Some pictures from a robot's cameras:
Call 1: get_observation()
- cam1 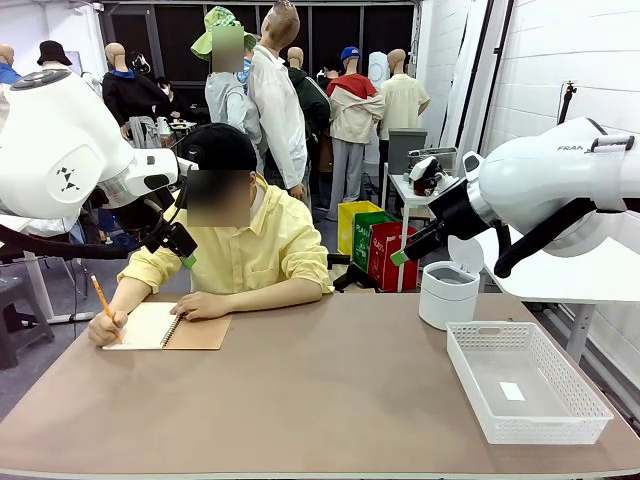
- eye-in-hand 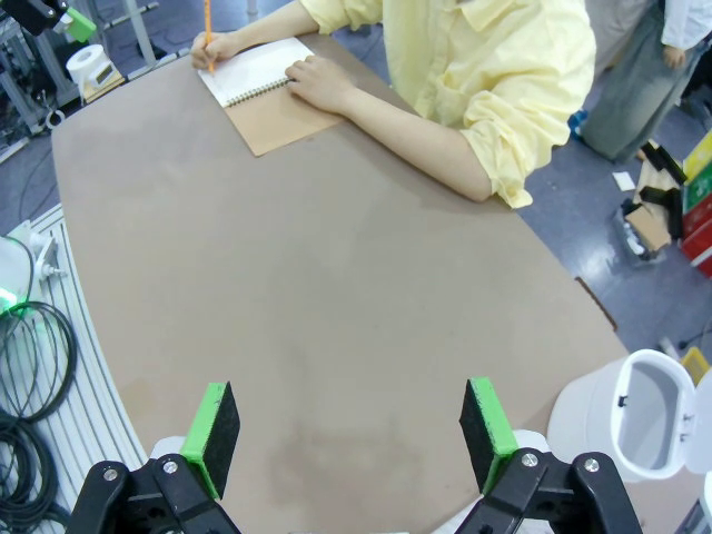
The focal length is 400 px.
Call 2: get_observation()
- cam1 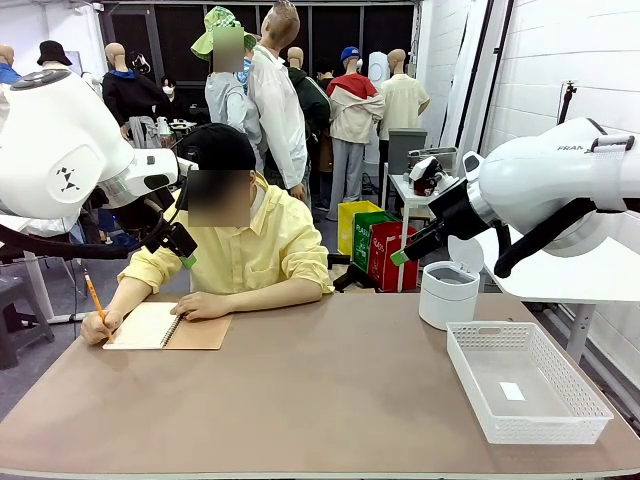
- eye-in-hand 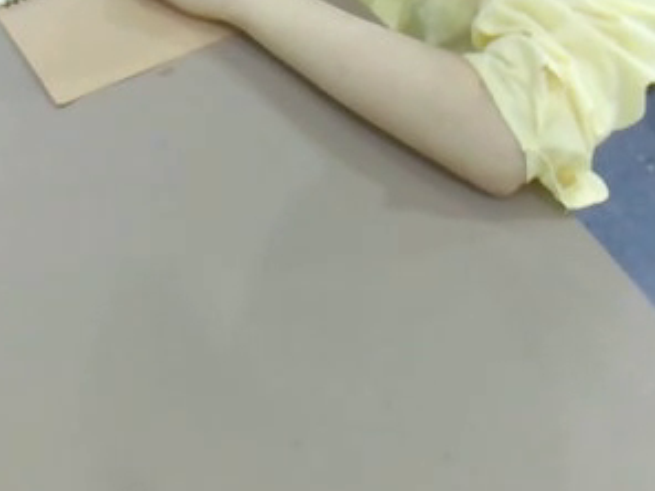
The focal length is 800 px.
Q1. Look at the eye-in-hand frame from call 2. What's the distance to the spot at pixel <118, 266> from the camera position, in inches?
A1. 20.4

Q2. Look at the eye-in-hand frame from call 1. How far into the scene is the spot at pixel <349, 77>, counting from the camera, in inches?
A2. 26.6

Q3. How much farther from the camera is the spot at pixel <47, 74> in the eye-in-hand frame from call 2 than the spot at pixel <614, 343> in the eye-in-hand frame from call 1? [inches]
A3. 4.4

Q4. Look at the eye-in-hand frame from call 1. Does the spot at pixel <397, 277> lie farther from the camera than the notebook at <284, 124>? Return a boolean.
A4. False

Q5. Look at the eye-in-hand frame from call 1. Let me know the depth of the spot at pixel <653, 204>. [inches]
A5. 70.4

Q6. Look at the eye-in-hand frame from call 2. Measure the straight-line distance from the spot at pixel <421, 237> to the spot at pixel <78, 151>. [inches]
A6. 10.0

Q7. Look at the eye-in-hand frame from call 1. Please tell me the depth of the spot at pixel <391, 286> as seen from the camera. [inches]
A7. 19.9

